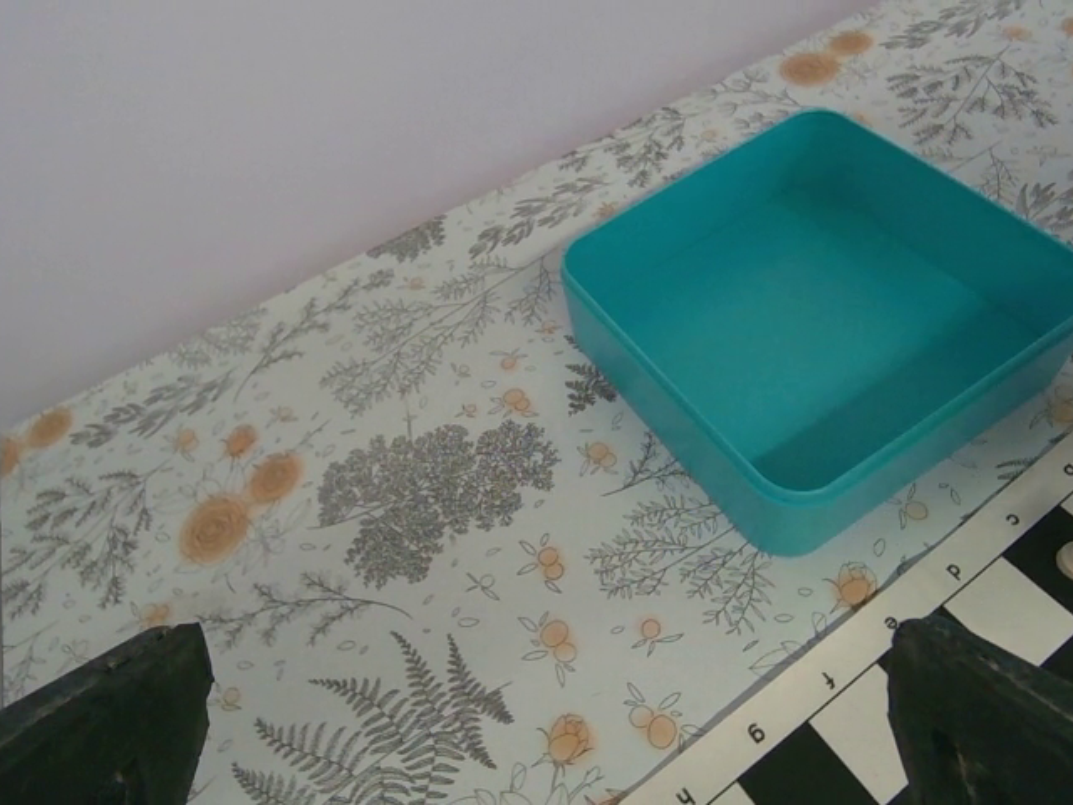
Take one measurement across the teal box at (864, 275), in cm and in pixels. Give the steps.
Real size ≈ 19.4 cm
Opposite edges: (650, 426), (980, 195)
Size in pixels = sqrt((980 - 650)^2 + (426 - 195)^2) = 403 px
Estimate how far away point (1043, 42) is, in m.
0.483
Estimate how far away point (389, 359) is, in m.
0.437
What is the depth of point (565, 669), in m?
0.317
